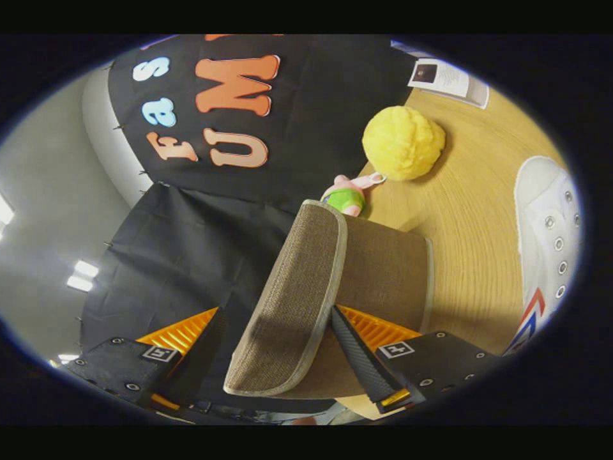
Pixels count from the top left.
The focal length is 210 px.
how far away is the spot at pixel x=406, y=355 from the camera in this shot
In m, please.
around 0.067 m
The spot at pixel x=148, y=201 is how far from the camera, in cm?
around 98.7 cm
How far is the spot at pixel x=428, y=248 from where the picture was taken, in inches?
around 8.0 in
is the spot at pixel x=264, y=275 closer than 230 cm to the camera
yes
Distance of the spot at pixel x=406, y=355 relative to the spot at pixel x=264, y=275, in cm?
around 102.6 cm
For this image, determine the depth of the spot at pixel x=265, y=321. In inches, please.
around 4.8 in
